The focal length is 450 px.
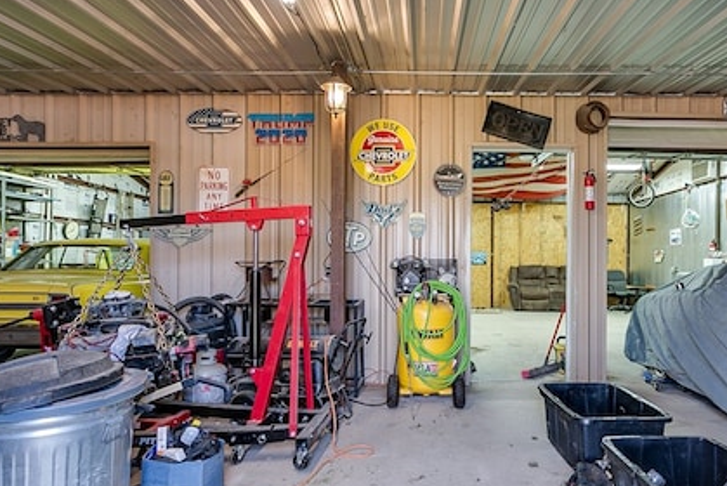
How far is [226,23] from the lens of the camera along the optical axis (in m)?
3.64

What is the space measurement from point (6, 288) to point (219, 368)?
241cm

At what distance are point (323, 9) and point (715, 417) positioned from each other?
4.51 metres

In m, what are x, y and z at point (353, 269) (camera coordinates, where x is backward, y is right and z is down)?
(-4.79, -0.07, 0.28)

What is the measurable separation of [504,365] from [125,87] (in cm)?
527

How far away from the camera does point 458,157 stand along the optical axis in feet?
15.4

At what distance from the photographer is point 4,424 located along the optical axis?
1714 millimetres

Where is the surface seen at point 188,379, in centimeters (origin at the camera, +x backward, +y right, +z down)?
(-333, -119, 95)

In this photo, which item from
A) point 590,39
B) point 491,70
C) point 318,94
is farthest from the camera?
point 318,94

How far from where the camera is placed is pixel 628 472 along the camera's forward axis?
76.6 inches

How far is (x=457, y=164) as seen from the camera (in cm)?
468

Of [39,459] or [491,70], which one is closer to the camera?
[39,459]

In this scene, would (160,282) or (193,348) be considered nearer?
(193,348)

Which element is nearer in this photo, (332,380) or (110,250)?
(332,380)

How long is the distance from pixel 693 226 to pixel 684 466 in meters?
9.14

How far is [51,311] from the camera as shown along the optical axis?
3.59 meters

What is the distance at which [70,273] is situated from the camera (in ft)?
17.2

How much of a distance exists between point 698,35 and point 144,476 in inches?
185

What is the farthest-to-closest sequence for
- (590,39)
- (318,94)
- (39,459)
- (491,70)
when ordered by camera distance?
(318,94), (491,70), (590,39), (39,459)

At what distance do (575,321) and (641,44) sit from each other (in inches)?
105

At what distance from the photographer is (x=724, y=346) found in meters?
3.00

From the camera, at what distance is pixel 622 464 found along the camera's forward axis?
6.57ft

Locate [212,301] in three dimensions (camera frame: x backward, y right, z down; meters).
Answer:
(-4.19, -1.29, 0.51)
